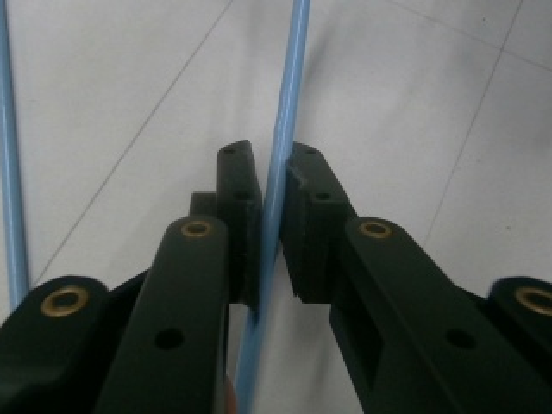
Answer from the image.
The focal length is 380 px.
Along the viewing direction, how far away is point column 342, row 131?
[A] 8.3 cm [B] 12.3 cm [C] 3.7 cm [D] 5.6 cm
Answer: [B]
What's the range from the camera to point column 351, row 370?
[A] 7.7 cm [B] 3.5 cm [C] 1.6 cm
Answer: [A]
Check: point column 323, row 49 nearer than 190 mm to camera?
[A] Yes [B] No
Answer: [A]
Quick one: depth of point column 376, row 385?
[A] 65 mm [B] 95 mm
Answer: [A]
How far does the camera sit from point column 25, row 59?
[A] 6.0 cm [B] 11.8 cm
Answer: [B]
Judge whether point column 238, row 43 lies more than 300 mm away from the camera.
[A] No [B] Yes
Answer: [A]
